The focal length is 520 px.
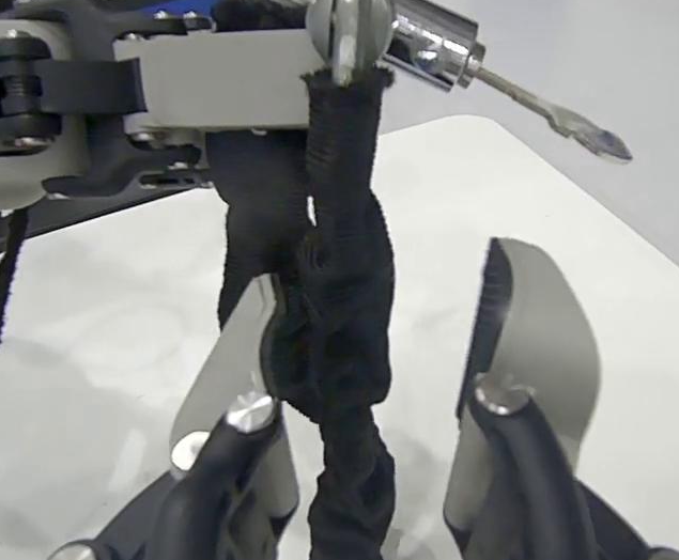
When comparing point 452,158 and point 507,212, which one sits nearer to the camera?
point 507,212

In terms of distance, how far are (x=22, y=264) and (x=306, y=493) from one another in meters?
0.403

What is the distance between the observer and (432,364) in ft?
1.227

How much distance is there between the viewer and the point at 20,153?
128mm

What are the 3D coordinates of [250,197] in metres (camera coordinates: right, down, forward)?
(-0.024, -0.021, 0.136)

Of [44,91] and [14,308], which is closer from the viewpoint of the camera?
[44,91]

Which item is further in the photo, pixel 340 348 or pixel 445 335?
pixel 445 335

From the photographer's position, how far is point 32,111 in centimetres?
11.6

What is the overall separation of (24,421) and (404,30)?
1.350 ft

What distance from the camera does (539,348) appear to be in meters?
0.093

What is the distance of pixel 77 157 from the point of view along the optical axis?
131 millimetres

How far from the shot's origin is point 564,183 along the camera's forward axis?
19.90 inches

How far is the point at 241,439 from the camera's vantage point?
0.277 ft

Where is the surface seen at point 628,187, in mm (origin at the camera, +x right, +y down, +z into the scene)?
(936, -305, 1589)

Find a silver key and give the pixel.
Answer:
(568, 126)

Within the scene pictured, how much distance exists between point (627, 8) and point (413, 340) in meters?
3.177

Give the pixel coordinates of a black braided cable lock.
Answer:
(340, 273)

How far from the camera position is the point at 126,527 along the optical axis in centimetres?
7.8

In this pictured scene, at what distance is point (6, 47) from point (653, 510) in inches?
13.76
